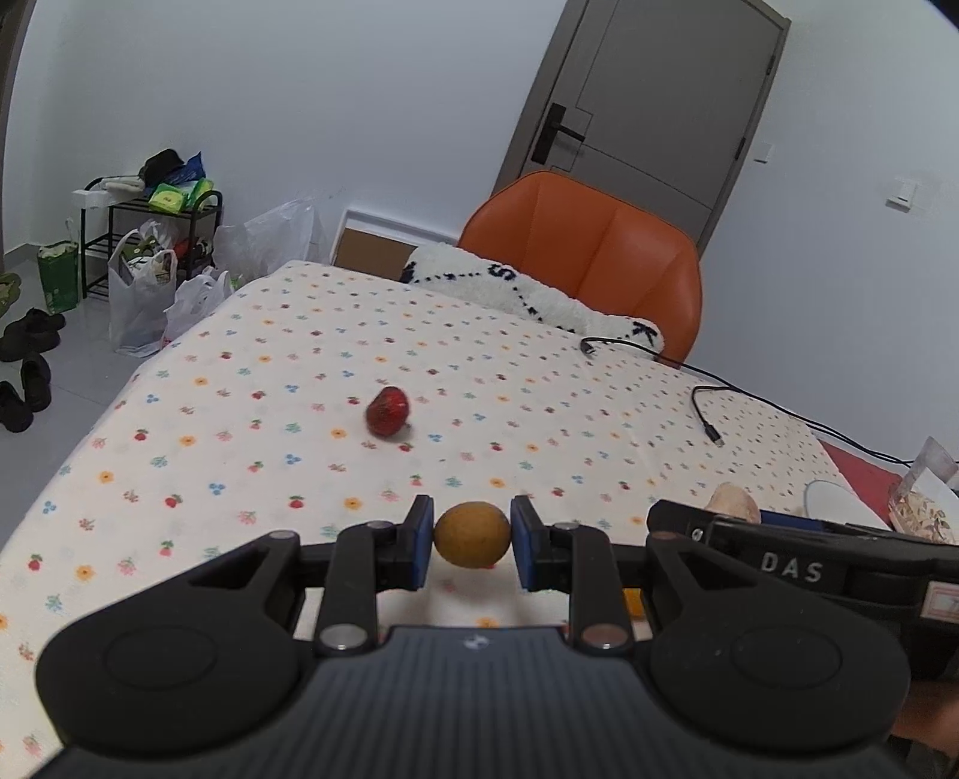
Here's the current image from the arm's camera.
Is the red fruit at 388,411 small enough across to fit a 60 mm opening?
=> Yes
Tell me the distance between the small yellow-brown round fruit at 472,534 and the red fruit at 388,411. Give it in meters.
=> 0.110
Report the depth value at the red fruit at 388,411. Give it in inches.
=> 9.0
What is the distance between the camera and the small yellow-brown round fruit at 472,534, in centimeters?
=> 13.3
